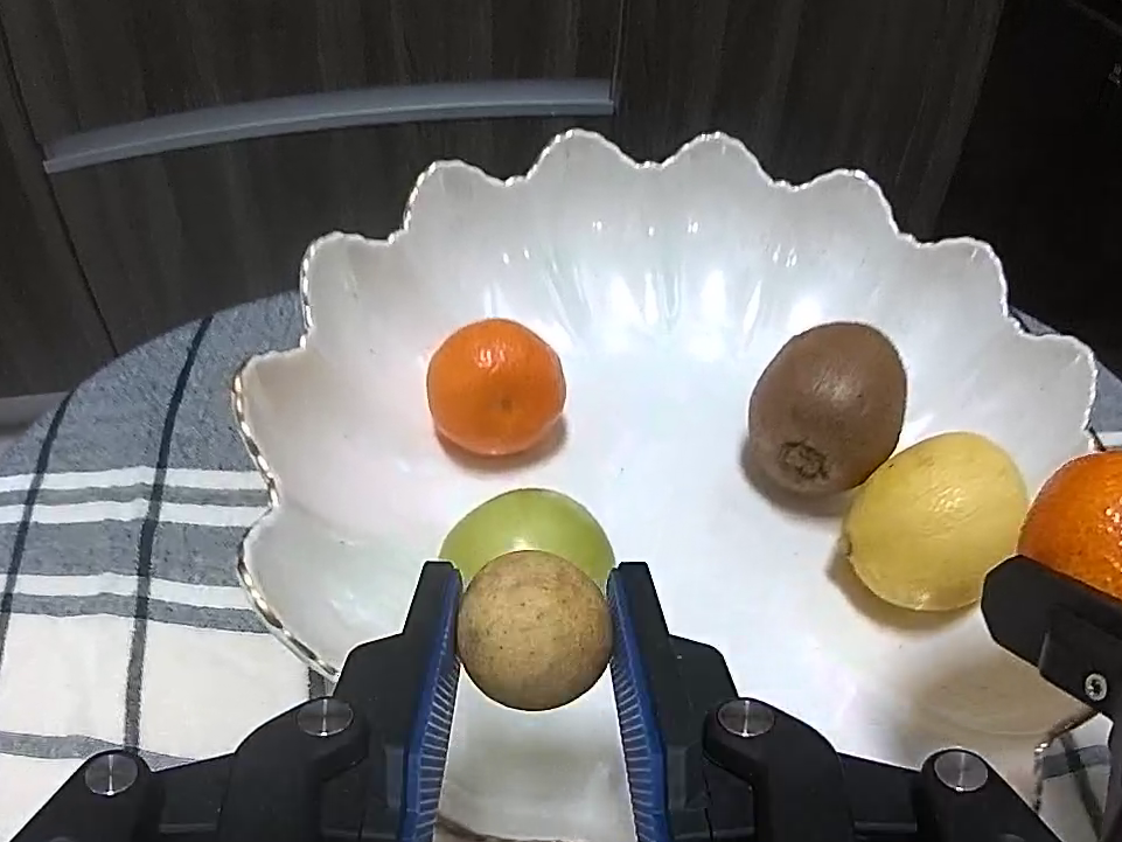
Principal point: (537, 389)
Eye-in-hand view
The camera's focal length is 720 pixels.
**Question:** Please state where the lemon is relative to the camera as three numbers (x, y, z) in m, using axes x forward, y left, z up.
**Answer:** 0.183, -0.115, -0.035

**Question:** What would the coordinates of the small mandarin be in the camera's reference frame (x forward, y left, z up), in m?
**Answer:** 0.225, 0.012, 0.005

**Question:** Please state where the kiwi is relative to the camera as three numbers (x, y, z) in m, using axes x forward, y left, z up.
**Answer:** 0.208, -0.090, -0.002

